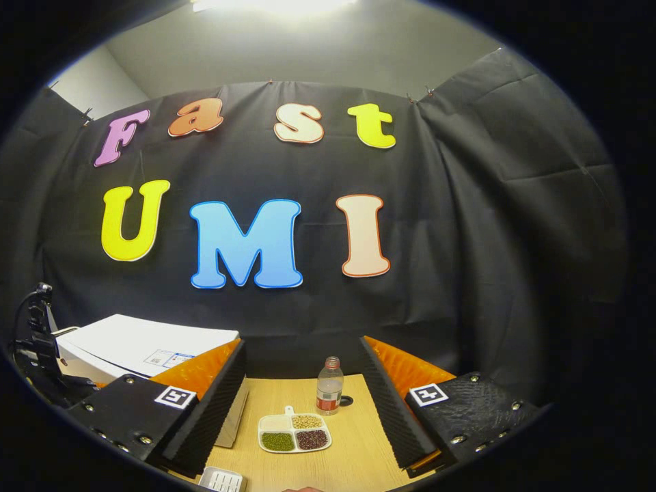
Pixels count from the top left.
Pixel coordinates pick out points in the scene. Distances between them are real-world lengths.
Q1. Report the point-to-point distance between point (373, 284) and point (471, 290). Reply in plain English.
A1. 36.6 cm

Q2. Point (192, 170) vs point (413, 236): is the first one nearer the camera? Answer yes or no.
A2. Yes

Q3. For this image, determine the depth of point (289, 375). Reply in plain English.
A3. About 60.7 cm.

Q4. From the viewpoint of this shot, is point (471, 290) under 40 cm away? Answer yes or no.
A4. No

